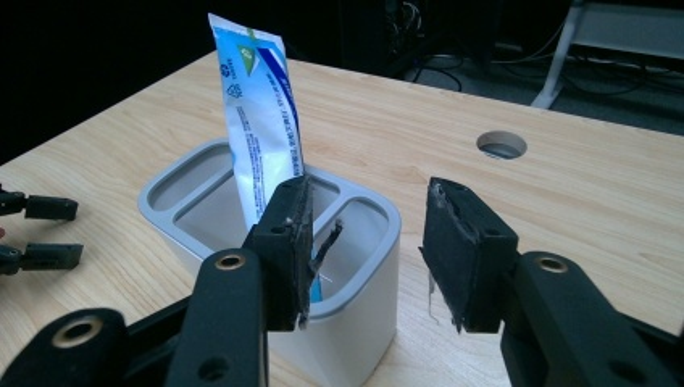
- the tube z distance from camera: 18 centimeters.
